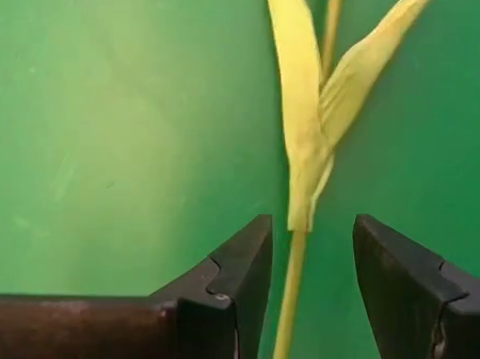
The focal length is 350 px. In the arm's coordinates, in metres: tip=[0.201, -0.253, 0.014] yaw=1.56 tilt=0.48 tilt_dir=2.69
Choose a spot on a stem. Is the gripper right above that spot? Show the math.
Stem: pixel (297, 254)
Spot straight below the gripper: (291, 228)
Gap right in the image: about 0.003 m
Gap up in the image: about -0.009 m
Image right, in the arm's axes = (cos(yaw), sin(yaw)) = (cos(1.56), sin(1.56)) = (0.011, 1.000)
Image up, in the arm's axes = (-sin(yaw), cos(yaw)) = (-1.000, 0.011)
Move = gap right * image right + gap up * image up = 0.003 * (0.011, 1.000) + (-0.009) * (-1.000, 0.011) = (0.009, 0.003) m
Target = tip + move = (0.201, -0.253) + (0.009, 0.003) = (0.210, -0.250) m
Length of the move = sqrt(0.009^2 + 0.003^2) = 0.009 m
Lined up (within 0.02 m)? 0.009 < 0.02, so yes
